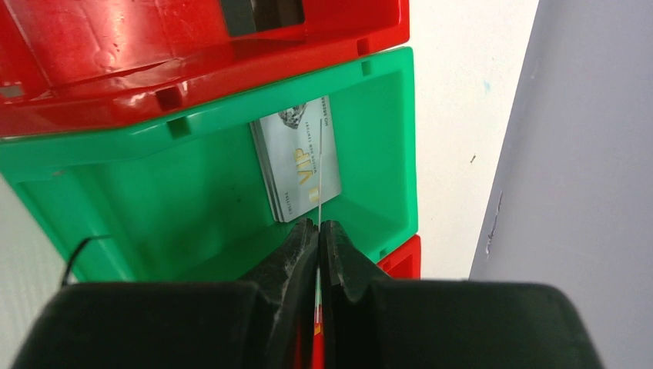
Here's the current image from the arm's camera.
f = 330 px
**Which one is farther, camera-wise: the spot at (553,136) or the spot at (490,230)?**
The spot at (490,230) is the more distant one.

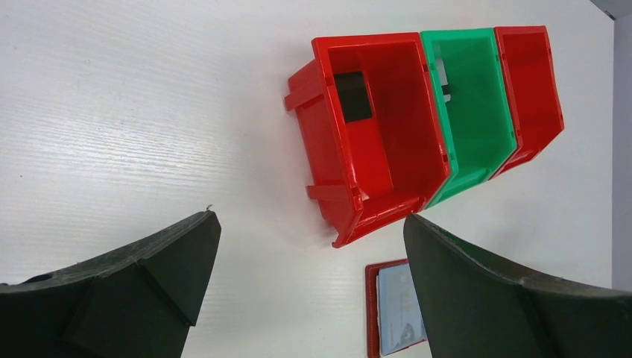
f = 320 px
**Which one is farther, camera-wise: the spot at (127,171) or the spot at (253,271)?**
The spot at (253,271) is the more distant one.

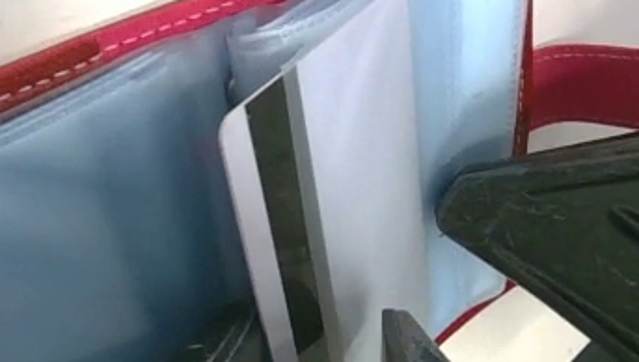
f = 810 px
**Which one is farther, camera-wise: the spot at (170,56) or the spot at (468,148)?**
The spot at (468,148) is the more distant one.

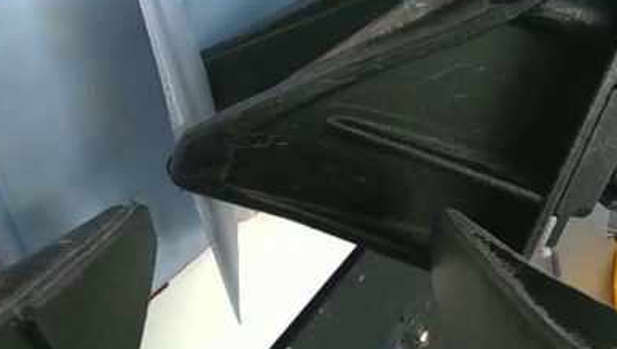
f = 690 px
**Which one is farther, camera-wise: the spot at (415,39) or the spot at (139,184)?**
The spot at (139,184) is the more distant one.

